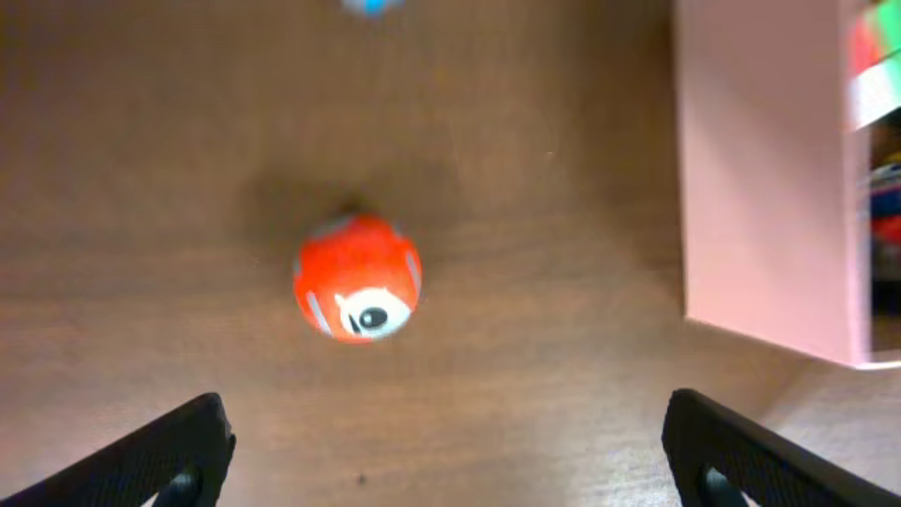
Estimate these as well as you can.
Operator: Teleop here, how wide is the orange ball so I can set the jaws, in cm? Return JSON.
Robot: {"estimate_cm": 5.5}
Operator: What's the distance from my viewpoint to the orange ball, in cm? Return JSON.
Robot: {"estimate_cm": 19.3}
